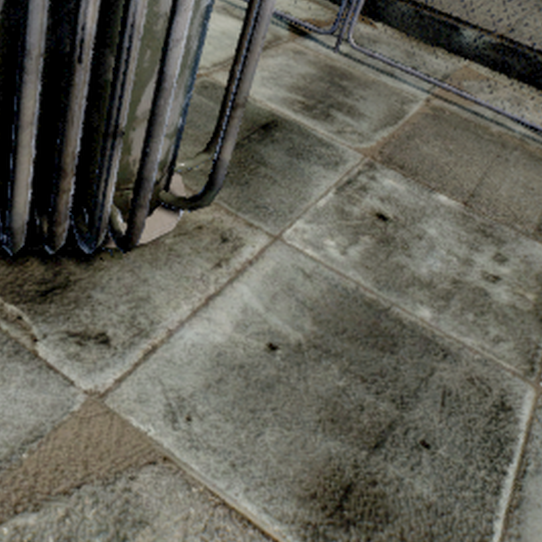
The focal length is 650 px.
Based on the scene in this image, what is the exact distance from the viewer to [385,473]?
3514mm

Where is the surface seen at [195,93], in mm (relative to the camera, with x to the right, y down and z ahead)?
(-761, -1778, 6278)

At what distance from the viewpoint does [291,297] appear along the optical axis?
4.35 m

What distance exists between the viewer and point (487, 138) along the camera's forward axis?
746 cm

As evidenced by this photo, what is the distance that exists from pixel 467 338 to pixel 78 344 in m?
2.56

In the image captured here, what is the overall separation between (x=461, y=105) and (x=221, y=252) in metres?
4.84

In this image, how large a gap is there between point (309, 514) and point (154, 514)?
0.73 meters

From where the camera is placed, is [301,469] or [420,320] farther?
[420,320]

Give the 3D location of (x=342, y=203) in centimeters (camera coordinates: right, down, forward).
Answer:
(58, -59, 545)

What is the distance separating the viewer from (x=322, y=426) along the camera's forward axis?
3619 millimetres

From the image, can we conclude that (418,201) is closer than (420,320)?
No

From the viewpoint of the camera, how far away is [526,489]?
372 centimetres

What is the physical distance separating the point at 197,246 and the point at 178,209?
0.93ft

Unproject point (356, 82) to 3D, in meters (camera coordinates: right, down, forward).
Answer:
(1.00, -2.27, 7.69)

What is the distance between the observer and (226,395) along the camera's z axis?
11.7 feet

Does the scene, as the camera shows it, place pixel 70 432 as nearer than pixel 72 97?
No

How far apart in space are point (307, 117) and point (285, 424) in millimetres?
3837

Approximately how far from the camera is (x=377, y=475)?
3.49 meters

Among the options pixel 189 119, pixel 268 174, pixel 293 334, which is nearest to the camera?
pixel 293 334

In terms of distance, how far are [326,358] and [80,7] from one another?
7.96 ft

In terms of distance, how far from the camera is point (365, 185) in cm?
580

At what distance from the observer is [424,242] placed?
535cm

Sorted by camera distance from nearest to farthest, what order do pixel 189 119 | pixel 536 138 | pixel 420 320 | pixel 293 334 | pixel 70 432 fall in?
1. pixel 70 432
2. pixel 293 334
3. pixel 420 320
4. pixel 189 119
5. pixel 536 138
